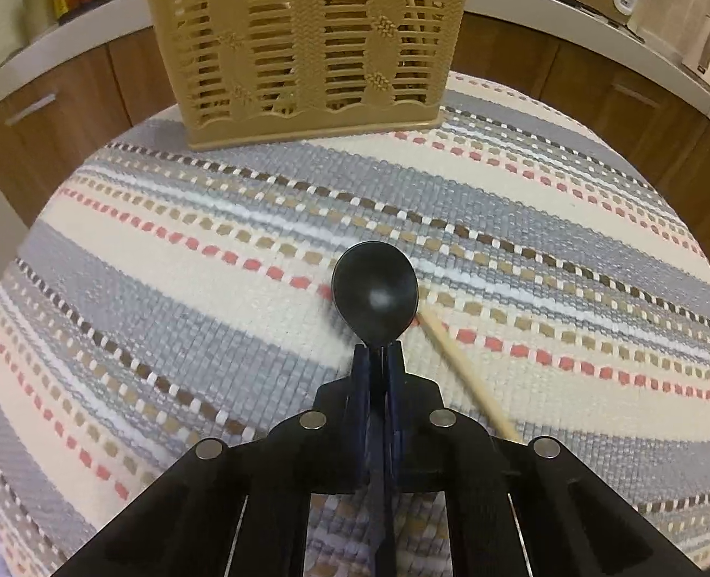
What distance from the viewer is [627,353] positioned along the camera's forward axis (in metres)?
0.130

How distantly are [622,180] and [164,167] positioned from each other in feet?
1.164

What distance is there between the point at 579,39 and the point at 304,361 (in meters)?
0.504

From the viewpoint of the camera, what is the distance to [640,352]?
0.424 ft

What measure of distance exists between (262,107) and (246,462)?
193 millimetres

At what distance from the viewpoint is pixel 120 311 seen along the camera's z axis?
14.2cm

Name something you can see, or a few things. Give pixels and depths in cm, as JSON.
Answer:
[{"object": "black spoon", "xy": [375, 293], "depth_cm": 12.6}, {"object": "tan slotted utensil basket", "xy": [309, 32], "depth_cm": 14.1}]

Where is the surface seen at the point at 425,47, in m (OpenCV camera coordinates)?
(0.039, -0.143, 0.157)

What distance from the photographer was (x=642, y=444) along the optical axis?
10.6cm

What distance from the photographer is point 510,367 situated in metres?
0.129

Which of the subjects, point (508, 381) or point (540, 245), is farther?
point (540, 245)

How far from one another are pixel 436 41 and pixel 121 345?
0.239 metres

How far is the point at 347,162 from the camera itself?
7.53 inches

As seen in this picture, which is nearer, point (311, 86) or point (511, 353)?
point (511, 353)

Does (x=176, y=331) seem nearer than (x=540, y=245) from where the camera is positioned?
Yes

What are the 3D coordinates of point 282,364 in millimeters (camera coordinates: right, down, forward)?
(-30, 31, 131)

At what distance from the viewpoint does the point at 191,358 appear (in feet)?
0.432

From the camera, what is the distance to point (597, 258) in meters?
0.159
